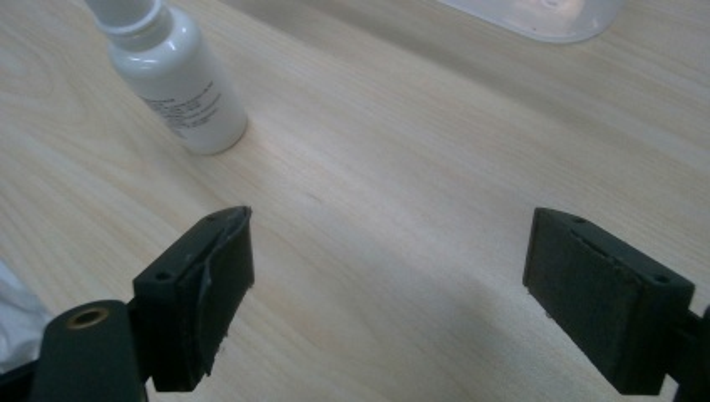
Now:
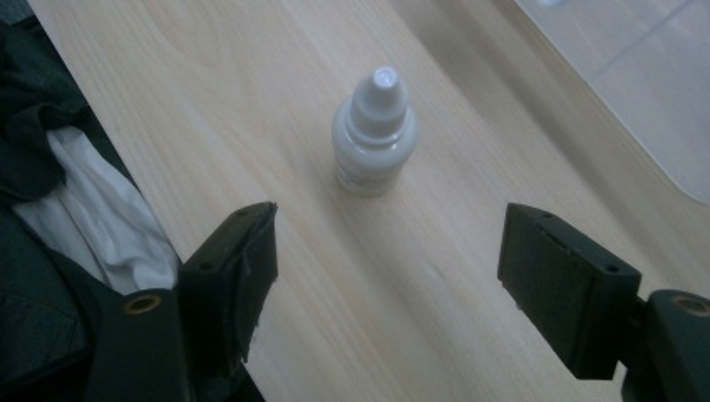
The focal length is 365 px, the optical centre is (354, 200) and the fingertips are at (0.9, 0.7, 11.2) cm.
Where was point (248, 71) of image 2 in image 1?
[83, 88]
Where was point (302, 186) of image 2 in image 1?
[151, 168]
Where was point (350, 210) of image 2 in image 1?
[205, 171]
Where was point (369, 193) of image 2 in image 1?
[217, 146]
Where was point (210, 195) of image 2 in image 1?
[54, 208]
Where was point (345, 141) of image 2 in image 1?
[115, 53]
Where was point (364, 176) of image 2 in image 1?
[164, 98]
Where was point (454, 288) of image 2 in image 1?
[336, 209]
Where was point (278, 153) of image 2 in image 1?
[122, 146]
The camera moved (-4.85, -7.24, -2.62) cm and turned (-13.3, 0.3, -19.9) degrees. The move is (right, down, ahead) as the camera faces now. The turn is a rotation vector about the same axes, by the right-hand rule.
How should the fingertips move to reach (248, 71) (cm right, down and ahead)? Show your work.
Same point in image 1: (83, 88)
Lens distortion: small
With the camera's turn undone = (83, 88) rotated by (13.3, -0.3, 19.9) degrees = (119, -117)
Shift in y = -117 - 71 = -188 px
Pixels from centre = -117 - 200 = -317 px
Depth = (focal length · move down - pixels from centre · move ahead) / shift = (365 · (-7.24) - (-317) · (-2.62)) / (-188) = (-2642.6 - 830.54) / (-188) = -3473.14 / (-188) = 18.5 cm
Right of the camera = (x - centre x) · depth / focal length = (248 - 354) · 18.5 / 365 = -5.4 cm
Down from the camera = (y - centre y) · depth / focal length = (71 - 200) · 18.5 / 365 = -6.5 cm
Offset = (right, down, depth) - fingertips = (-5.4, -6.5, 18.5) - (0.9, 0.7, 11.2) = (-6.3, -7.2, 7.3) cm
Would the fingertips close on that exact spot? no
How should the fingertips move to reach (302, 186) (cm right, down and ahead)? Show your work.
Same point in image 1: (151, 168)
Lens distortion: small
With the camera's turn undone = (151, 168) rotated by (13.3, -0.3, 19.9) degrees = (174, 6)
Shift in y = 6 - 186 = -180 px
Pixels from centre = 6 - 200 = -194 px
Depth = (focal length · move down - pixels from centre · move ahead) / shift = (365 · (-7.24) - (-194) · (-2.62)) / (-180) = (-2642.6 - 508.28) / (-180) = -3150.88 / (-180) = 17.5 cm
Right of the camera = (x - centre x) · depth / focal length = (302 - 354) · 17.5 / 365 = -2.5 cm
Down from the camera = (y - centre y) · depth / focal length = (186 - 200) · 17.5 / 365 = -0.7 cm
Offset = (right, down, depth) - fingertips = (-2.5, -0.7, 17.5) - (0.9, 0.7, 11.2) = (-3.4, -1.4, 6.3) cm
Would the fingertips close on that exact spot? no
